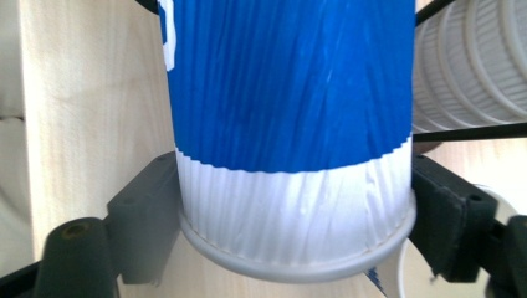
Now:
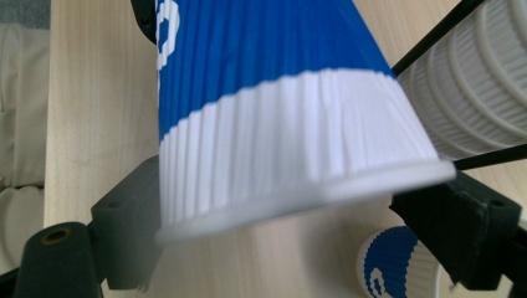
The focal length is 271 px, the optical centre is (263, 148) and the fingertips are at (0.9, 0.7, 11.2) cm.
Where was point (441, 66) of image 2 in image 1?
[454, 29]
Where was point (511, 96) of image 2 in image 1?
[520, 72]
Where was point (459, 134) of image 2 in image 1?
[456, 105]
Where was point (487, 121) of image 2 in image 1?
[488, 95]
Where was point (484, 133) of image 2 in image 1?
[481, 107]
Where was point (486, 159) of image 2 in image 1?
[477, 134]
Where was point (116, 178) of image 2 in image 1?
[101, 118]
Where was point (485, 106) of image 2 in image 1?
[490, 80]
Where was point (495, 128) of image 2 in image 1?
[493, 103]
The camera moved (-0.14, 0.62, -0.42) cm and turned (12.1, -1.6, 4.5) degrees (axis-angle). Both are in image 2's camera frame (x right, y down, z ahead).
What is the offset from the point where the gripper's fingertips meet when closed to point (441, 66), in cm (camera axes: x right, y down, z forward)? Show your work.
In image 1: (454, 29)
Lens distortion: small
Corrected for the turn = (454, 29) rotated by (-12.1, 1.6, -4.5) degrees = (444, 77)
Shift in y = 77 - 66 = 11 px
Pixels from centre = 77 - 148 = -71 px
Depth = (focal length * move down - pixels from centre * move ahead) / shift = (271 * 0.62 - (-71) * (-0.42)) / 11 = (168.02 - 29.82) / 11 = 138.2 / 11 = 12.6 cm
Right of the camera = (x - centre x) * depth / focal length = (441 - 263) * 12.6 / 271 = 8.3 cm
Down from the camera = (y - centre y) * depth / focal length = (66 - 148) * 12.6 / 271 = -3.8 cm
Offset = (right, down, depth) - fingertips = (8.3, -3.8, 12.6) - (0.9, 0.7, 11.2) = (7.4, -4.5, 1.4) cm
Between the fingers? no
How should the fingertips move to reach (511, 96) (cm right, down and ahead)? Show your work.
In image 1: (520, 72)
Lens distortion: small
Corrected for the turn = (520, 72) rotated by (-12.1, 1.6, -4.5) degrees = (519, 110)
Shift in y = 110 - 96 = 14 px
Pixels from centre = 110 - 148 = -38 px
Depth = (focal length * move down - pixels from centre * move ahead) / shift = (271 * 0.62 - (-38) * (-0.42)) / 14 = (168.02 - 15.96) / 14 = 152.06 / 14 = 10.9 cm
Right of the camera = (x - centre x) * depth / focal length = (511 - 263) * 10.9 / 271 = 10.0 cm
Down from the camera = (y - centre y) * depth / focal length = (96 - 148) * 10.9 / 271 = -2.1 cm
Offset = (right, down, depth) - fingertips = (10.0, -2.1, 10.9) - (0.9, 0.7, 11.2) = (9.1, -2.8, -0.3) cm
Between the fingers? no
